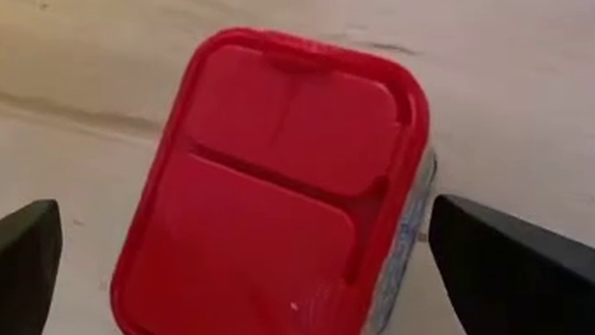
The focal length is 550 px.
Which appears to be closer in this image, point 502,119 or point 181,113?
point 181,113

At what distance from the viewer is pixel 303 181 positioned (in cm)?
9.9

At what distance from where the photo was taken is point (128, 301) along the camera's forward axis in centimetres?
10.5

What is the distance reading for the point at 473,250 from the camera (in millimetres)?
100

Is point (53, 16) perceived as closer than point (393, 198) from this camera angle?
No

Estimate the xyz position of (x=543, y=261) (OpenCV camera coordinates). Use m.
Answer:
(0.034, 0.013, 0.085)

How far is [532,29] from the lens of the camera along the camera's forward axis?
0.17 metres

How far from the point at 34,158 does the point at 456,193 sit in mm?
157

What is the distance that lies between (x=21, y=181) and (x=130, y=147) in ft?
0.17

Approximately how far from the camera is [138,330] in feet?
0.34

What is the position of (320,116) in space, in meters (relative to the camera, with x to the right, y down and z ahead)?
(0.004, -0.009, 0.099)

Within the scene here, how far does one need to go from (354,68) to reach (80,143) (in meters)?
0.14

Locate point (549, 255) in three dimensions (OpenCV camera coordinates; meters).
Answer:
(0.035, 0.012, 0.086)

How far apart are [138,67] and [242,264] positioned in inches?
5.05

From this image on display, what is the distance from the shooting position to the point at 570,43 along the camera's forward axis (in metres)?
0.17

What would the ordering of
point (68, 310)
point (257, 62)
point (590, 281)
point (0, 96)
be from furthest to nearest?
1. point (0, 96)
2. point (68, 310)
3. point (257, 62)
4. point (590, 281)

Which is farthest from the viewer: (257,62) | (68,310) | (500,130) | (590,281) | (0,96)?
(0,96)

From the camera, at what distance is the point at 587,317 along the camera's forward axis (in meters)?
0.08

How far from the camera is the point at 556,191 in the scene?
16.4 cm

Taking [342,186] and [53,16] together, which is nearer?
[342,186]

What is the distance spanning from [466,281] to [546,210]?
0.07 m

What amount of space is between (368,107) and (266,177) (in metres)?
0.02

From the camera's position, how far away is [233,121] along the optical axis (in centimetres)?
10.3
